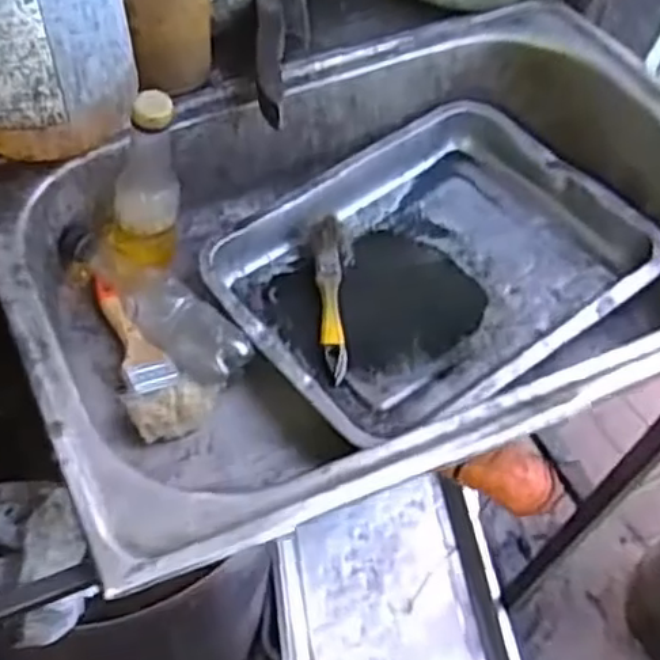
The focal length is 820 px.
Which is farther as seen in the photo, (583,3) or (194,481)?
(583,3)

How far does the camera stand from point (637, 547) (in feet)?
5.99

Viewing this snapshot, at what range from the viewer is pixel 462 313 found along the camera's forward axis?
0.77m

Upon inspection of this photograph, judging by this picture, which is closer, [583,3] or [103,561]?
[103,561]

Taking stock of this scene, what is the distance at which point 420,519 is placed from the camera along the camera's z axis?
143.0 cm

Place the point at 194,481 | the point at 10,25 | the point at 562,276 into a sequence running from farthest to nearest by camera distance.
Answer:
1. the point at 562,276
2. the point at 194,481
3. the point at 10,25

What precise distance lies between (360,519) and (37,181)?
2.966ft

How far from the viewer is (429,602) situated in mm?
1340

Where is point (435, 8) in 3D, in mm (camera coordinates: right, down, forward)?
(100, -319, 853)

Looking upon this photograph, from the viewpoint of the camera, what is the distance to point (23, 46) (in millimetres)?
580

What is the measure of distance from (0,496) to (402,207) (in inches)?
18.71

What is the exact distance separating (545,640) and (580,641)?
0.228 feet

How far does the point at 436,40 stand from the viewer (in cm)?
84.1

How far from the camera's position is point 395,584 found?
134.7 cm

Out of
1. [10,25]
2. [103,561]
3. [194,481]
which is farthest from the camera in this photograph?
[194,481]

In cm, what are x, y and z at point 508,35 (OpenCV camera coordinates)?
(16.4, -27.8, 82.3)

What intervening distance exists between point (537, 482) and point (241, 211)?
0.38 meters

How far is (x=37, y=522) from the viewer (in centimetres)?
66.0

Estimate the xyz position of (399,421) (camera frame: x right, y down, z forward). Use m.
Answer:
(0.056, 0.078, 0.709)

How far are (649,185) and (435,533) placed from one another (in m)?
0.79

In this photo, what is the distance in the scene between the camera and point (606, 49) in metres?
0.82

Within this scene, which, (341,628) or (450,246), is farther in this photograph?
(341,628)

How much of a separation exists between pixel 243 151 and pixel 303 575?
2.514 ft
